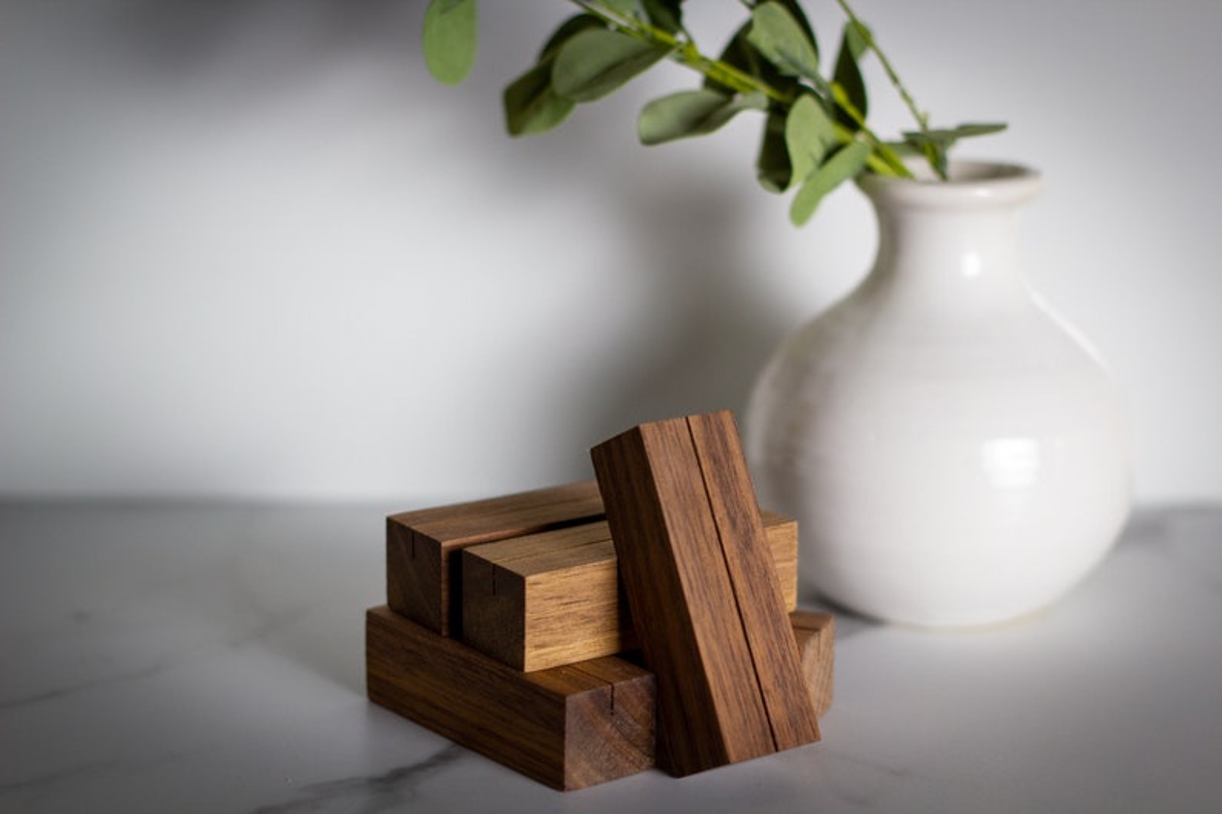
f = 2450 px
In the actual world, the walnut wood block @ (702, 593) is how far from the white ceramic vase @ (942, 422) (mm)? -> Approximately 119 mm.
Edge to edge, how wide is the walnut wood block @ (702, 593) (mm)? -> Approximately 36 mm.
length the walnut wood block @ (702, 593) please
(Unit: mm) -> Approximately 85 mm.
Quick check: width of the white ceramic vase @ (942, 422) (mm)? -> Approximately 128 mm.
